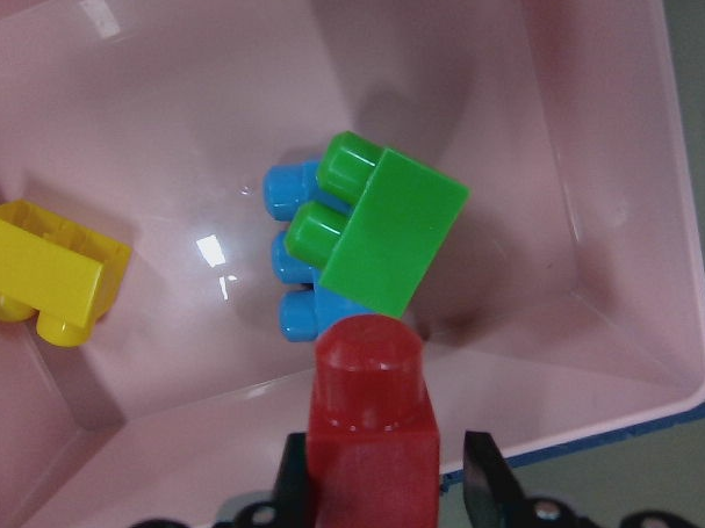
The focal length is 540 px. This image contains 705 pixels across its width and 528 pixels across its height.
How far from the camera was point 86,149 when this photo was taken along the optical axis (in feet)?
0.909

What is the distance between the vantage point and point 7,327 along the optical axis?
29.0 centimetres

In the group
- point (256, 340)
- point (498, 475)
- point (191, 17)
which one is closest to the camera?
point (498, 475)

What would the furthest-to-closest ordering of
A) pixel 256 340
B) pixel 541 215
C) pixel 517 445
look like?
pixel 256 340
pixel 541 215
pixel 517 445

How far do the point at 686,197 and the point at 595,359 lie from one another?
82mm

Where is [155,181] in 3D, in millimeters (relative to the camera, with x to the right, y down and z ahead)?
(-103, -43, 281)

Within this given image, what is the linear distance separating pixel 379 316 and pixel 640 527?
73 mm

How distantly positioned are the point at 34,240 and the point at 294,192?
128mm

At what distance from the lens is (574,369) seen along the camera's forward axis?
23.3cm

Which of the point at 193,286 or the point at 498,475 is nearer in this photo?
the point at 498,475

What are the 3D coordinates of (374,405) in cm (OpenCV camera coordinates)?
(0.5, 3.4, 12.8)

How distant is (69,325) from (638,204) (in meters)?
0.267

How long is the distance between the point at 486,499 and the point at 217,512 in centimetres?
13.3

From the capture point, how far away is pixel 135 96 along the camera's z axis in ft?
0.886

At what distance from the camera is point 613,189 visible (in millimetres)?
229

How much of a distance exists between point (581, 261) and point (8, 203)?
296 millimetres

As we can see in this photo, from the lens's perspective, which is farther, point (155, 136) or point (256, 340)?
point (256, 340)

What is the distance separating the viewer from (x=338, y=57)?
0.264m

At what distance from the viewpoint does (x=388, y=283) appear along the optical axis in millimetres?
229

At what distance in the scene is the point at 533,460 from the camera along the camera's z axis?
1.075 feet

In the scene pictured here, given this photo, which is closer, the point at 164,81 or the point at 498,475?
the point at 498,475

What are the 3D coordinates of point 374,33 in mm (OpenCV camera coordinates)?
(11, -111, 261)

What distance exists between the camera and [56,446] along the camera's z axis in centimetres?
29.9
